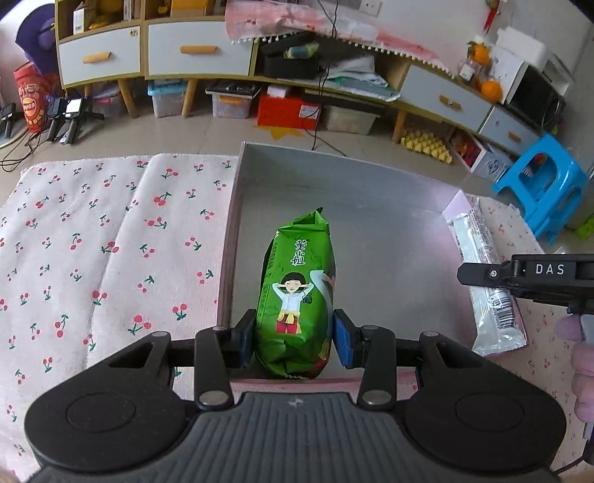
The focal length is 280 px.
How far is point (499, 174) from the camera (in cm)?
112.4
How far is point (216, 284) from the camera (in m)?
0.20
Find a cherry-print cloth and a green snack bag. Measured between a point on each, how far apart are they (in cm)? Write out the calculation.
Cherry-print cloth: at (112, 249), depth ≈ 19.2 cm
Green snack bag: at (296, 309), depth ≈ 12.9 cm
Offset in the image plane ≈ 15.3 cm
Depth offset = 19.2 − 12.9 = 6.3 cm
Distance = √(offset in the image plane² + depth offset²) = √(15.3² + 6.3²) = 16.5 cm
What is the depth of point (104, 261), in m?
0.18
